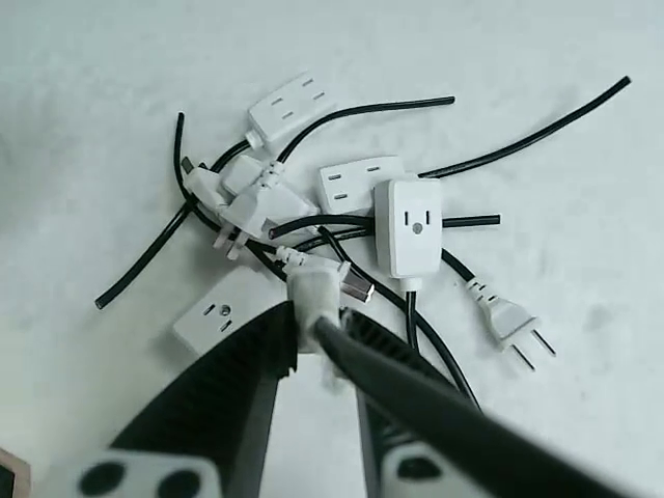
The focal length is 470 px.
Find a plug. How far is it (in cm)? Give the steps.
Location: (510, 324)
Edges: (490, 333), (525, 310)
Size in pixels = sqrt((525 - 490)^2 + (333 - 310)^2) = 42 px
Actual size: about 2.2 cm
Depth = focal length * actual size / size in pixels = 470 * 2.2 / 42 = 24.6 cm
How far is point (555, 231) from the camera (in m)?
0.253
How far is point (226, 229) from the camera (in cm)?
24.6
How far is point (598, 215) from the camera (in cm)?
25.5
